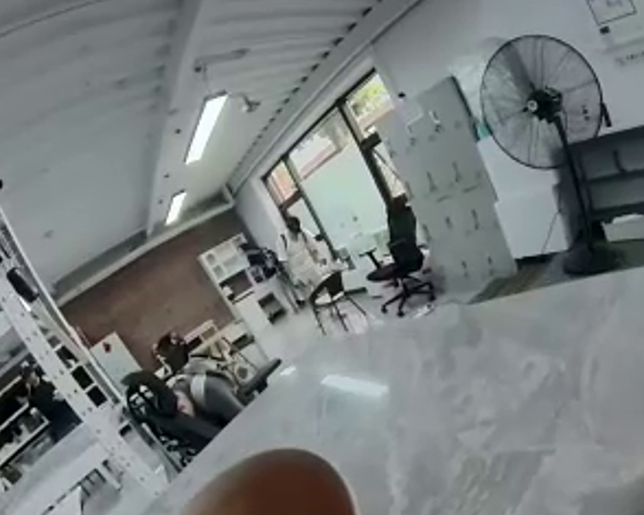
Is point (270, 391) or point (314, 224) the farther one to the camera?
point (314, 224)

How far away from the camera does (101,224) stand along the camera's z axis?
15.009 ft

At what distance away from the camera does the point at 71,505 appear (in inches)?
56.10

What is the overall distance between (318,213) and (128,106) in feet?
11.001

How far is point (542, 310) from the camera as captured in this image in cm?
29.1

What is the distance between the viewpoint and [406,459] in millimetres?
197

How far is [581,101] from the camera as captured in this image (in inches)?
83.94

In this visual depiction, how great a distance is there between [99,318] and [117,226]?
148.5 cm

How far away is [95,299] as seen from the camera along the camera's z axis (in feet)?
16.440

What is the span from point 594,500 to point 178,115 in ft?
12.560

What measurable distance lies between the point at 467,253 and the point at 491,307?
292.4 cm

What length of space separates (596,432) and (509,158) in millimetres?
2713

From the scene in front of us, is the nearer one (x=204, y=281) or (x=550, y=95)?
(x=550, y=95)

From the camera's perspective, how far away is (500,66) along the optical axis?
223.1cm

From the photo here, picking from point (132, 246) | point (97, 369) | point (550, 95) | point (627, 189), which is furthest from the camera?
point (132, 246)

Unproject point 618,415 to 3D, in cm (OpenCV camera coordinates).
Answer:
(17.5, 8.1, 13.4)

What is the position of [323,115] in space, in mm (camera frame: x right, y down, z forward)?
(-10, -1985, 4751)

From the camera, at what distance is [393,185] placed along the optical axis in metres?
4.420

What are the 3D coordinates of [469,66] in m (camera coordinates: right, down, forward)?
(1.117, -1.605, 2.532)

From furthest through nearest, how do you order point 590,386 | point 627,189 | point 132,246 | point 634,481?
1. point 132,246
2. point 627,189
3. point 590,386
4. point 634,481

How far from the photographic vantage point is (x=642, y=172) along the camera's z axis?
1.850 meters

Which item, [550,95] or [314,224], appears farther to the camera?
[314,224]

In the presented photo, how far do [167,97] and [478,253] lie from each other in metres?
2.987
